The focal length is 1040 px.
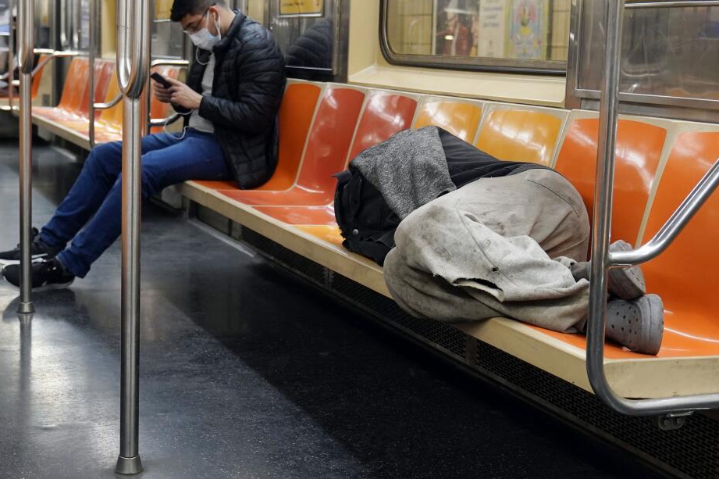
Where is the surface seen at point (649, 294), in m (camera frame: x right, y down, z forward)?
(0.65, 0.12, 2.33)

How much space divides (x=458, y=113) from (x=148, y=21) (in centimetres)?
151

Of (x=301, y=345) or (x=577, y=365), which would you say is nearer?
(x=577, y=365)

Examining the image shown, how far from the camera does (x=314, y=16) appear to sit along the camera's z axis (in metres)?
5.29

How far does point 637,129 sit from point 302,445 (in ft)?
4.21

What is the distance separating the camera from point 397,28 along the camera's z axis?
4.85 m

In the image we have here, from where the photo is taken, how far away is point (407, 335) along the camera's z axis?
4006mm

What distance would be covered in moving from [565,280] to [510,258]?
137mm

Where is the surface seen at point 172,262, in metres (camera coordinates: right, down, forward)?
(-0.96, 0.12, 5.38)

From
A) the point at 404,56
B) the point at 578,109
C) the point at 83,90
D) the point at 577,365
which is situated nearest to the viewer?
the point at 577,365

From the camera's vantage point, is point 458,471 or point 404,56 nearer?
point 458,471

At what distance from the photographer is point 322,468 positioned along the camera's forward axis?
2.73 metres

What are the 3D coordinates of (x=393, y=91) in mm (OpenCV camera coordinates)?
(143, -613, 4293)

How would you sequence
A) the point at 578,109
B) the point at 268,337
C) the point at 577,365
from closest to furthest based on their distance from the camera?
the point at 577,365 < the point at 578,109 < the point at 268,337

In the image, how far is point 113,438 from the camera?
9.57ft

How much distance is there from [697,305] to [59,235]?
314 cm

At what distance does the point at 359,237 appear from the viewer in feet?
10.7

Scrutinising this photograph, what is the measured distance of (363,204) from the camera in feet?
10.6

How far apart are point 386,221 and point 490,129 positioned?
2.25 ft

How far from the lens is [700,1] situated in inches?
109

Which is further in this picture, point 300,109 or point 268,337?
point 300,109

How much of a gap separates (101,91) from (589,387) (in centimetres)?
740

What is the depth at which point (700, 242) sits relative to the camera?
2.53 metres
